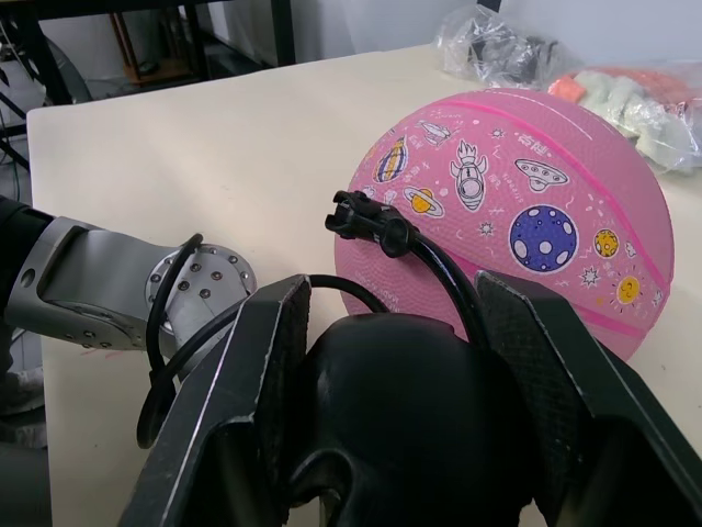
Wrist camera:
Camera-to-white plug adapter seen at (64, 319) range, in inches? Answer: This photo doesn't show any white plug adapter.
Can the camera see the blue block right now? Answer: no
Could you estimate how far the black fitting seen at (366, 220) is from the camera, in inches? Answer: approx. 5.9 in
